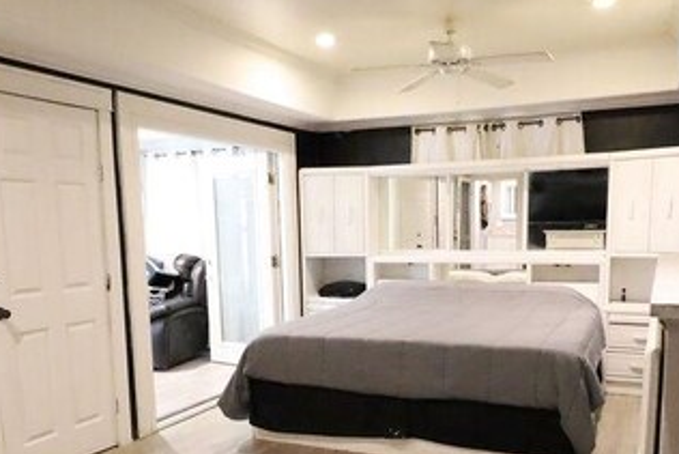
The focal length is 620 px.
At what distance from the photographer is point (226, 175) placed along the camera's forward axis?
6.29 metres

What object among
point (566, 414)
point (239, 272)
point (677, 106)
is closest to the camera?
point (566, 414)

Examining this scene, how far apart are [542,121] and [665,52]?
3.32ft

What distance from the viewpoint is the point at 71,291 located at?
3.55 metres

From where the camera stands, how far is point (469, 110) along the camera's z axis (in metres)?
5.32

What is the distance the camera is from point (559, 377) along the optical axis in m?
2.89

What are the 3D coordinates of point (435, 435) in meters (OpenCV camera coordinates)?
(0.52, 1.14, 3.25)

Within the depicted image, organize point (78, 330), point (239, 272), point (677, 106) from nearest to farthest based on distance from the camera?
point (78, 330) < point (677, 106) < point (239, 272)

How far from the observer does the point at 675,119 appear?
4933 millimetres

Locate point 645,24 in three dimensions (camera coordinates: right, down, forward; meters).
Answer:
(1.99, -1.28, 4.22)

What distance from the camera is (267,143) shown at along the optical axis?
540cm

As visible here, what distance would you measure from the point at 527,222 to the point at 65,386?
374cm

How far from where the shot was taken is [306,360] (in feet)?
11.4

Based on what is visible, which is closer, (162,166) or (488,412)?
(488,412)

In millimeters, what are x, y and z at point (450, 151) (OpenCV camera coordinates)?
(989, -637, 5652)

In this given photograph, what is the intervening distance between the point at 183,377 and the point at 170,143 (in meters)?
2.44

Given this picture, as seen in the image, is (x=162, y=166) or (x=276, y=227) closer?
(x=276, y=227)

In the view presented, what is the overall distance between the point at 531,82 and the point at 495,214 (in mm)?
1101

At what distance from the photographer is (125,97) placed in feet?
12.8

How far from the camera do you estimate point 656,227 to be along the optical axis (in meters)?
4.66

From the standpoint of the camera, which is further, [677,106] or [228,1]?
[677,106]

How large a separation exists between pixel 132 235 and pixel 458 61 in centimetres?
229

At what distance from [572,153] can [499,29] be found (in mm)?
1423
